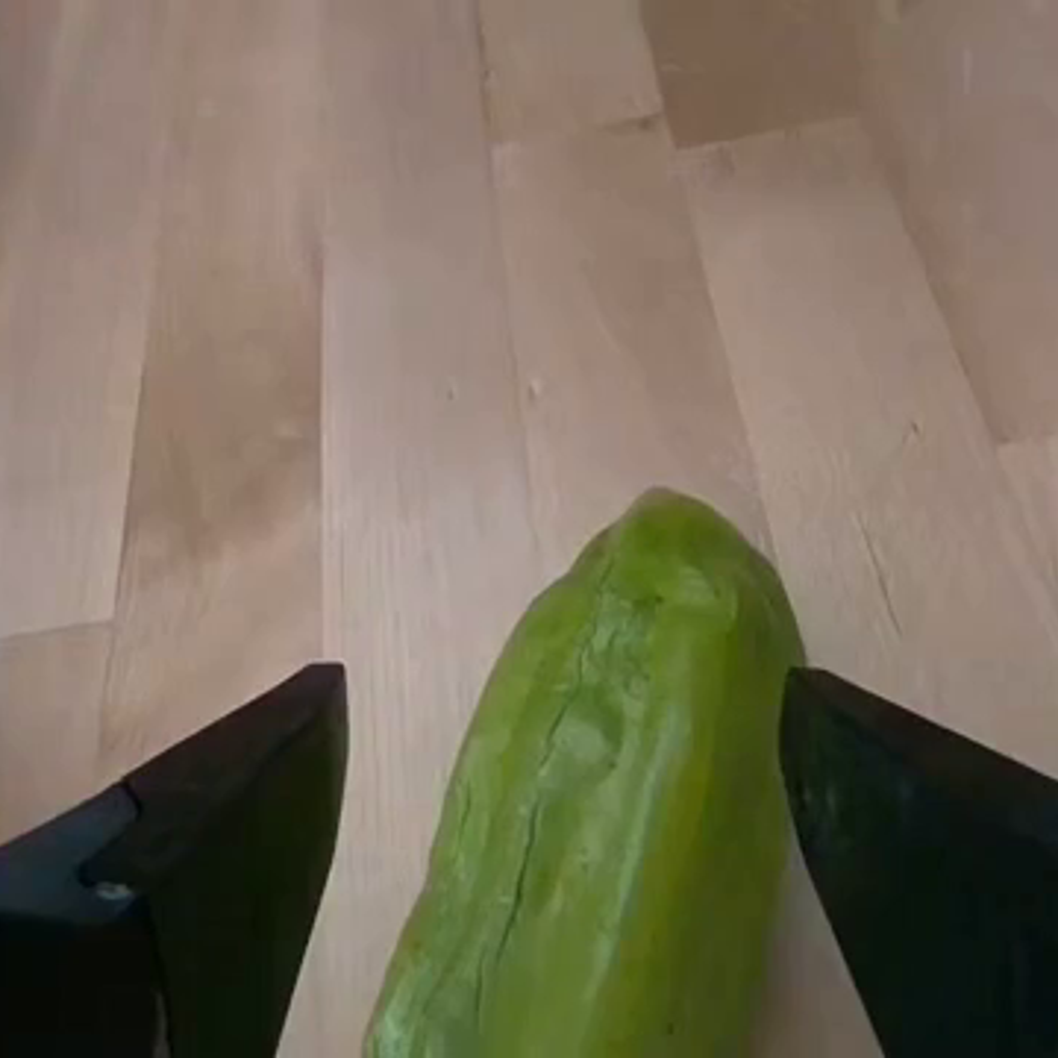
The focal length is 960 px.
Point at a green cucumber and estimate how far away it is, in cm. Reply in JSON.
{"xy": [580, 953], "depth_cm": 11.8}
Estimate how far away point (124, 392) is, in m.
0.24
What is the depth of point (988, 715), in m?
0.17
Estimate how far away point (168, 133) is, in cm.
28.5
